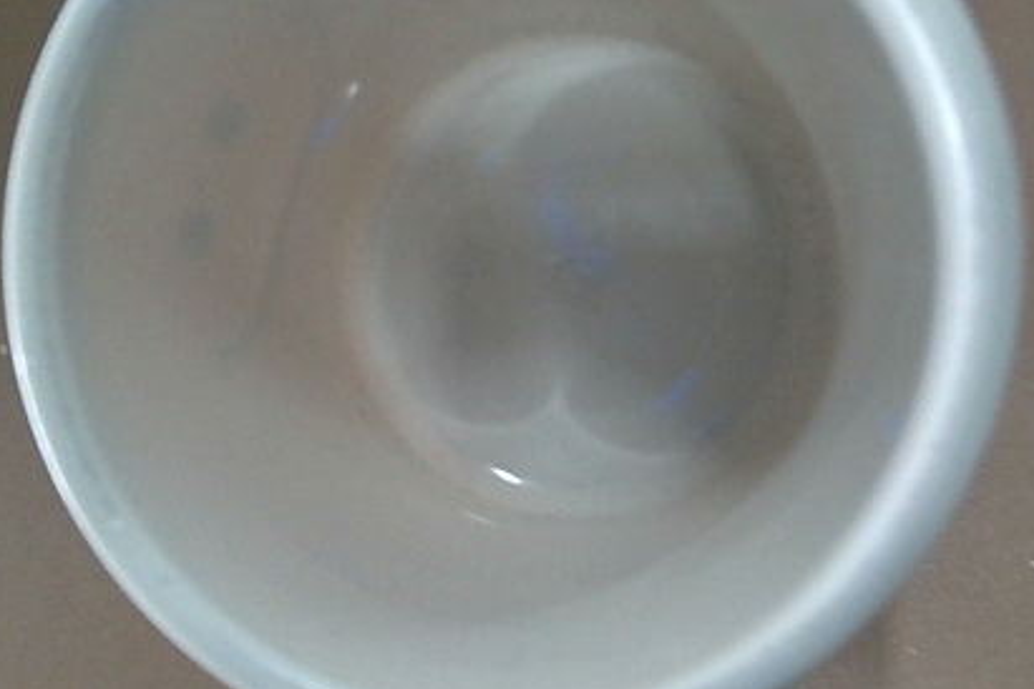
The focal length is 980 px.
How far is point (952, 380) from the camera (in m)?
0.09
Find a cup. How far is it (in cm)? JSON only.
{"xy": [514, 212], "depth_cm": 17.5}
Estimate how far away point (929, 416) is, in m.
0.09
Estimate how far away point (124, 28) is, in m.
0.10
